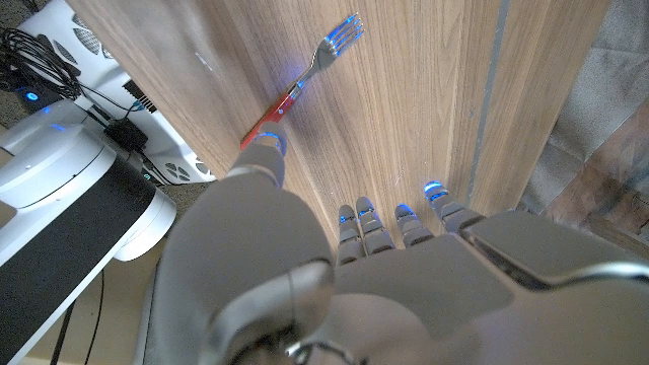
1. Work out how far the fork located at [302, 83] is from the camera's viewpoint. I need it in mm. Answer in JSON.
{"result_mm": 271}
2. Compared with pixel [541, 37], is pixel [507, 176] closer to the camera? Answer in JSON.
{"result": false}
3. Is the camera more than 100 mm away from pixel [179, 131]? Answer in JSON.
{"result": true}
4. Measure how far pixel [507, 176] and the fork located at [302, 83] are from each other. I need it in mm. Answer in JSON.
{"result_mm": 664}
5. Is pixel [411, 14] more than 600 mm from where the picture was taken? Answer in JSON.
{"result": false}
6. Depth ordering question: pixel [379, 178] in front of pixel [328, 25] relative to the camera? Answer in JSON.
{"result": false}
